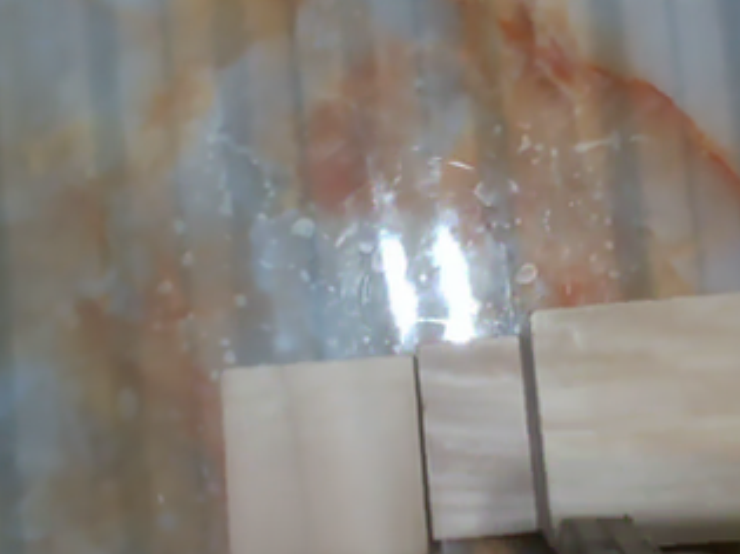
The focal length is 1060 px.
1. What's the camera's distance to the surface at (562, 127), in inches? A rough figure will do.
15 in
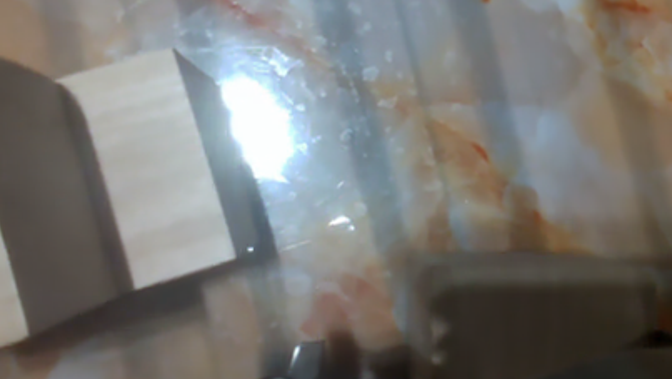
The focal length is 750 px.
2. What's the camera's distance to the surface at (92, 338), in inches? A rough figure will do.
10 in
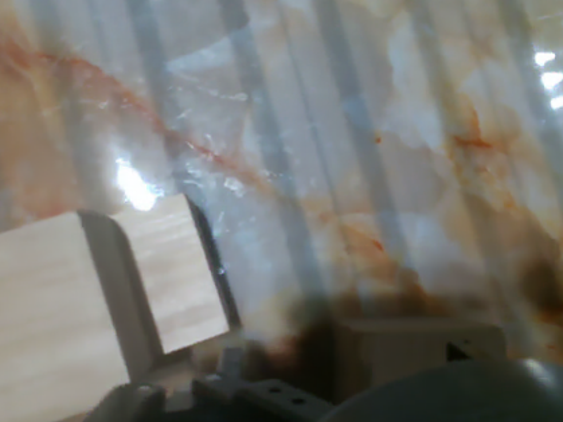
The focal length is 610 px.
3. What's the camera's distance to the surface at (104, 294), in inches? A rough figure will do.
7 in
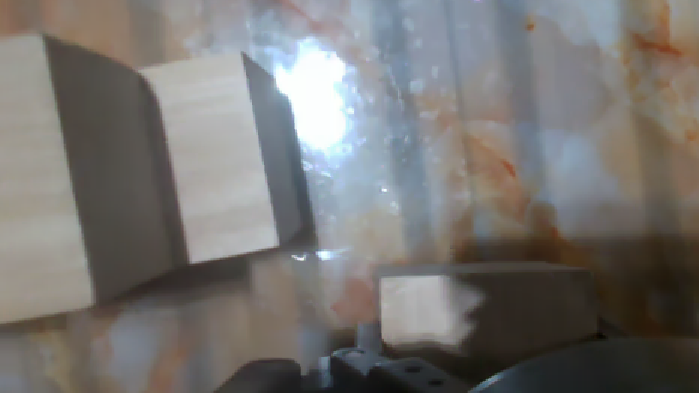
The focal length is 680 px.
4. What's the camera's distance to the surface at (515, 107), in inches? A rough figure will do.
10 in
